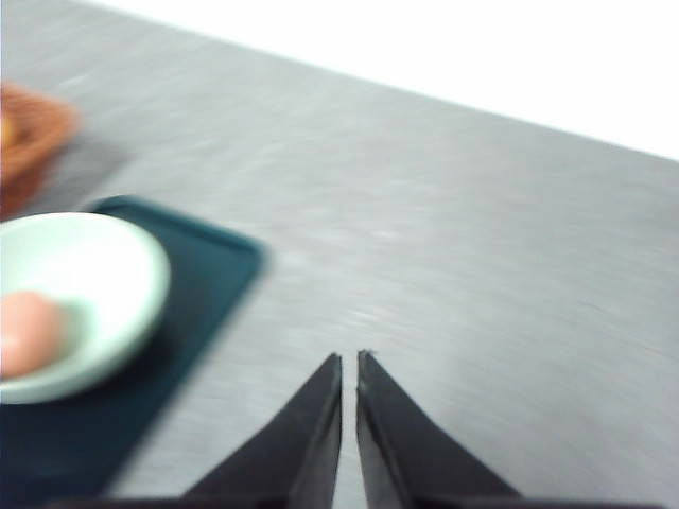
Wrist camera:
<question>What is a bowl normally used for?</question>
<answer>A bowl is normally used for holding or serving food.</answer>
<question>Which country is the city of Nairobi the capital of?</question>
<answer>Kenya</answer>
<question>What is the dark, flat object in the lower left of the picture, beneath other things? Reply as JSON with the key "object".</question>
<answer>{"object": "tray"}</answer>
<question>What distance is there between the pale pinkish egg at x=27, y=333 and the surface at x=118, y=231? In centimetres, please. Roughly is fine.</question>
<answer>8</answer>
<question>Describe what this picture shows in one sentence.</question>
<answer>A blurry view of a grey surface with a pale green bowl holding a pinkish, rounded object on a dark tray at the left, part of an orange-brown container behind it, and dark gripper fingers at the bottom.</answer>
